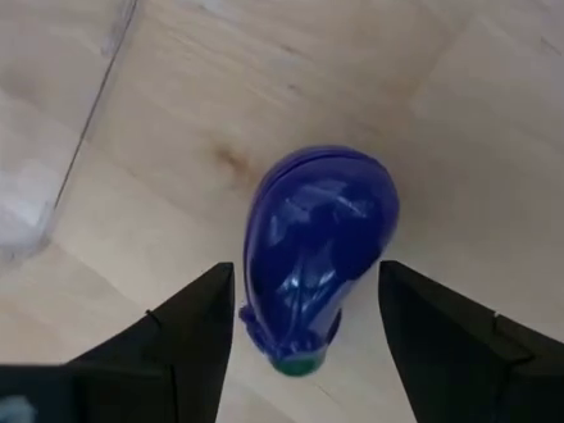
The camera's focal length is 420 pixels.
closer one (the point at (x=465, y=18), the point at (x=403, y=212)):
the point at (x=465, y=18)
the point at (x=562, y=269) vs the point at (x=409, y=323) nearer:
the point at (x=409, y=323)
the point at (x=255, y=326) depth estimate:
11.2 cm
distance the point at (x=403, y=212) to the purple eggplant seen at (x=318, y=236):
3.3 cm
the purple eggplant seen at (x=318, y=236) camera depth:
9.8 cm
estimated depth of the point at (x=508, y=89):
10.0 cm
